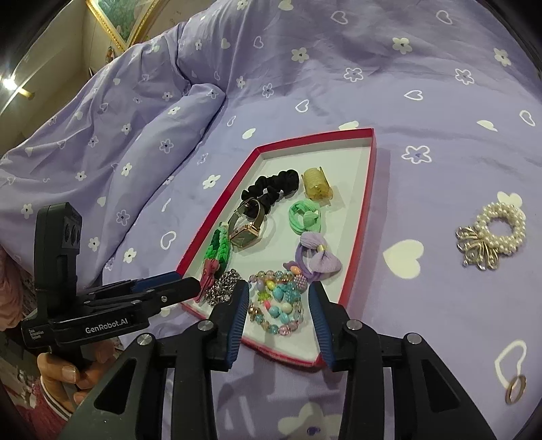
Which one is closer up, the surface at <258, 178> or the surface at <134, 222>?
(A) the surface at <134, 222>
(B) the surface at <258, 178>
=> B
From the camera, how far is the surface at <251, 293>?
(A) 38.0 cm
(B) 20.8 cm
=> B
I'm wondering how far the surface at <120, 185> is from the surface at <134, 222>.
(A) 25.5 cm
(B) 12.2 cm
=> B
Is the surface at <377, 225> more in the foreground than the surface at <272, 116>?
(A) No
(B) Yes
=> B
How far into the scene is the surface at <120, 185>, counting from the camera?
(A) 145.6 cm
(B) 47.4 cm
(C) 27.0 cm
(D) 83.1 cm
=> B
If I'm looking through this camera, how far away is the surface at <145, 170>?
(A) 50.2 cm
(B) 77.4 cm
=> A
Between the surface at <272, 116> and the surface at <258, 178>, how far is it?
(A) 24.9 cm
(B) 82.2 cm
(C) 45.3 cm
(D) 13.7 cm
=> A
